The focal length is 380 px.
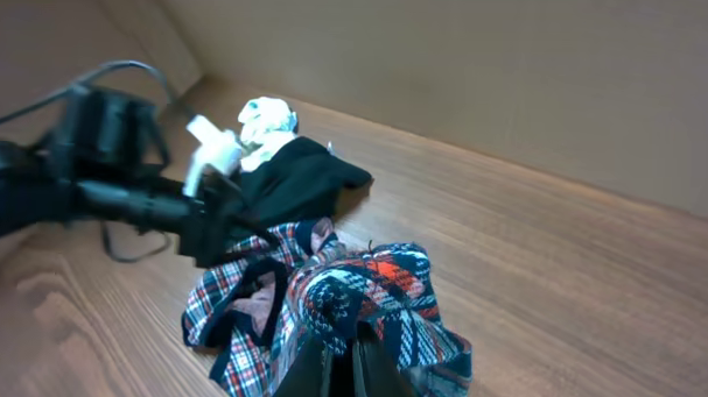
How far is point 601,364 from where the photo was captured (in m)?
0.426

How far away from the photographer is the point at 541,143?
545mm

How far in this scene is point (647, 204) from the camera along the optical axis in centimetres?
51.8

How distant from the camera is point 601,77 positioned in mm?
417

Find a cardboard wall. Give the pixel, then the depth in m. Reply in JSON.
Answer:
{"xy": [506, 72], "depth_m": 0.484}

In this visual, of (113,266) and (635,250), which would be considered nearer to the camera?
(635,250)

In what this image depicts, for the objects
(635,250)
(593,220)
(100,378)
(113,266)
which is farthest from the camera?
(113,266)

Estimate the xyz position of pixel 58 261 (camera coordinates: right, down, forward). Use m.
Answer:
(-0.594, 0.127, 0.747)

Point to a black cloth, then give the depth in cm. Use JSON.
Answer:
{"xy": [295, 177], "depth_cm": 62.3}

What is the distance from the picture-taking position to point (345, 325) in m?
0.087

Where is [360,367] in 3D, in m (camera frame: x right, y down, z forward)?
(0.001, 0.032, 0.071)

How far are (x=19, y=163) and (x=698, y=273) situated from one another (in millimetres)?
710

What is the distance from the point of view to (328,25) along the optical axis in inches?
23.66

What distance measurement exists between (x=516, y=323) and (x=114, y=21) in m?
0.966

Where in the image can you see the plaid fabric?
(365, 288)

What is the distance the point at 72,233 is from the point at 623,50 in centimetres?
98.1

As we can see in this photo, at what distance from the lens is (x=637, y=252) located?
0.487m

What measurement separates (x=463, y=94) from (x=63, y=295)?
2.587 ft

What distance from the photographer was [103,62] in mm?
819

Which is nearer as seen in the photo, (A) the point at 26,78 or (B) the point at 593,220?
(B) the point at 593,220
